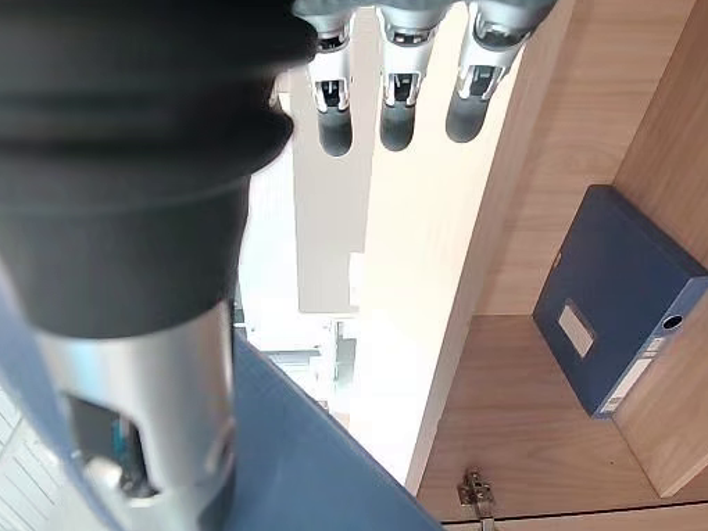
Operator: How far back from the lens is the surface at (171, 502)? Roughly is fine. Don't use digits.
Robot: Seventy-nine millimetres.
Operator: How far back from the lens is the surface at (99, 350)? Roughly is fine. Don't use digits.
Robot: Sixty-three millimetres.
Operator: How far back from the lens is the surface at (707, 344)? Roughly is fine. Don't use digits.
Robot: Four hundred seventy-four millimetres.
